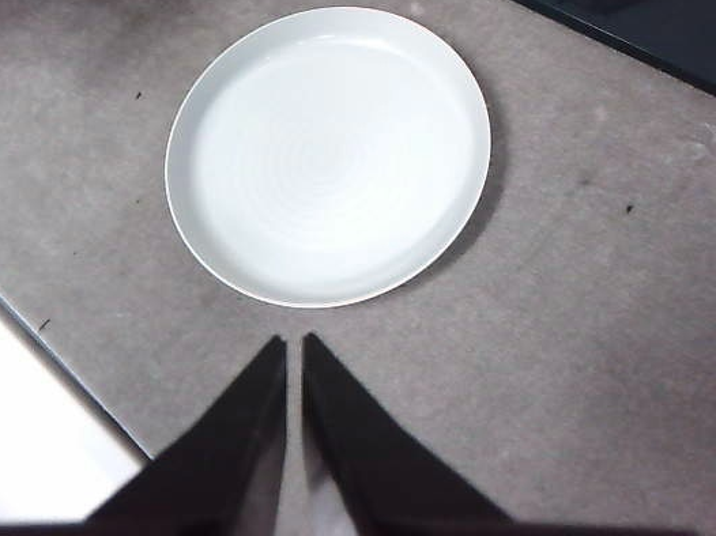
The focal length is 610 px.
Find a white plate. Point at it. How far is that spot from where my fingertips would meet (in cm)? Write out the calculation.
Where the fingertips would meet: at (296, 355), depth ≈ 12.3 cm
White plate: at (327, 155), depth ≈ 35.9 cm
Forward = object depth − fingertip depth = 35.9 − 12.3 = 23.6 cm
Right of the fingertips ≈ 2.0 cm
Down from the fingertips ≈ -6.0 cm
Distance = √(forward² + right² + down²) = √(23.6² + 2.0² + (-6.0)²) = 24.4 cm
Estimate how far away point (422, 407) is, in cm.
30.3
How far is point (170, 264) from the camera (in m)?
0.363
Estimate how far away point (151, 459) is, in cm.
32.8
